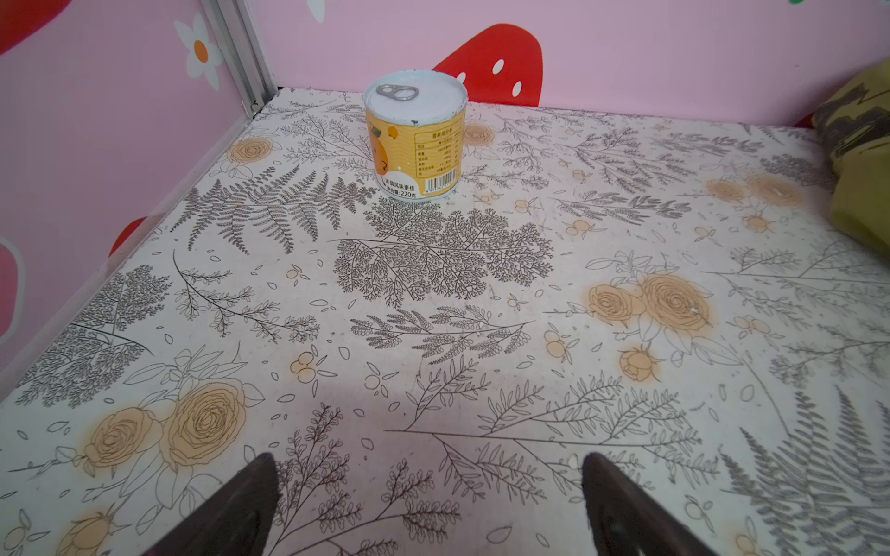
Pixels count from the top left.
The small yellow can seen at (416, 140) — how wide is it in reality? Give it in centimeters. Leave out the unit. 6.9
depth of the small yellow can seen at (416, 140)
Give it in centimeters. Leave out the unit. 21.5
